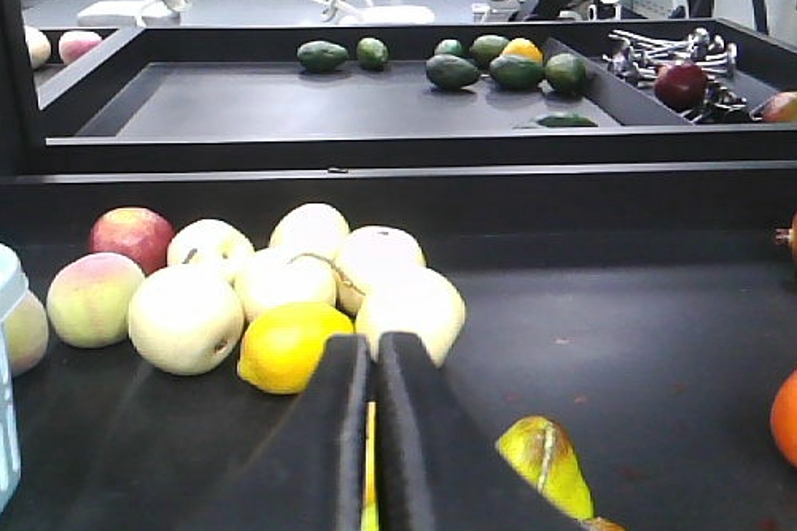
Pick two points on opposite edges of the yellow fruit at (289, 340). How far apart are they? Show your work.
Real size: about 7.7 cm
Edge pixels: (253, 384), (322, 303)
Apparent size = sqrt((322 - 253)^2 + (384 - 303)^2) = 106 px
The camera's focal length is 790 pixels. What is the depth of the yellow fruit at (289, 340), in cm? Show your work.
Distance from the camera = focal length * real size / apparent size = 790 * 7.7 / 106 = 57.4 cm
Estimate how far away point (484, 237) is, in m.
0.836
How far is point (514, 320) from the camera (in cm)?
68.4
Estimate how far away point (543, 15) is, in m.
2.532
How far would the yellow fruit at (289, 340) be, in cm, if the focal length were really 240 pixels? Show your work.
Distance from the camera = focal length * real size / apparent size = 240 * 7.7 / 106 = 17.4 cm
